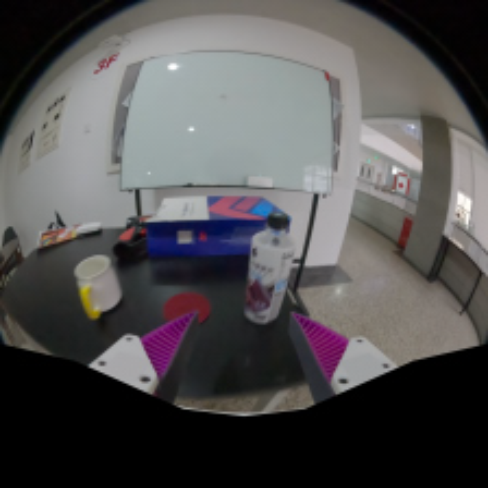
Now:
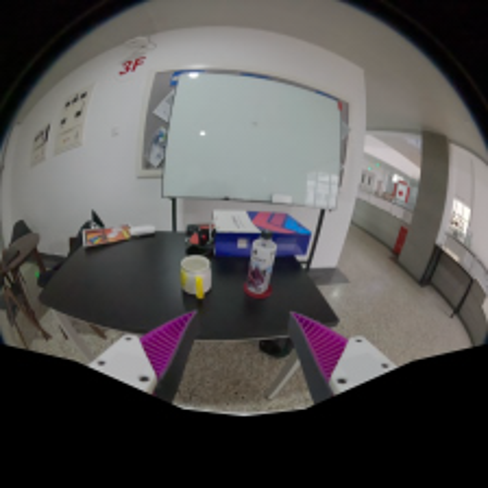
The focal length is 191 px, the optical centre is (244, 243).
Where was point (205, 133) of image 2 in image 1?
[168, 115]
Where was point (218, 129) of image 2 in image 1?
[180, 107]
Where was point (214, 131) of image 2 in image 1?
[178, 111]
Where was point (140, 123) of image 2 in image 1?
[110, 116]
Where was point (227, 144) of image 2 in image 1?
[190, 123]
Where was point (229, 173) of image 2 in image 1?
[193, 155]
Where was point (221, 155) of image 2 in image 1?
[183, 136]
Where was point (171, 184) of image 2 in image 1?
[129, 174]
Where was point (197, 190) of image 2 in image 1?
[157, 179]
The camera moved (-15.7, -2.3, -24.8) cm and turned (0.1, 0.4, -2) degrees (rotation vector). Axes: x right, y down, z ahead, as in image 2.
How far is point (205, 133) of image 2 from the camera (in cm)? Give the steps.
In image 1: (168, 115)
Lens distortion: too large to triangulate
Depth by eye: about 100.9 cm
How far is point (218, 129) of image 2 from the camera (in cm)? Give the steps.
In image 1: (180, 107)
Lens distortion: too large to triangulate
Depth by eye: about 101.2 cm
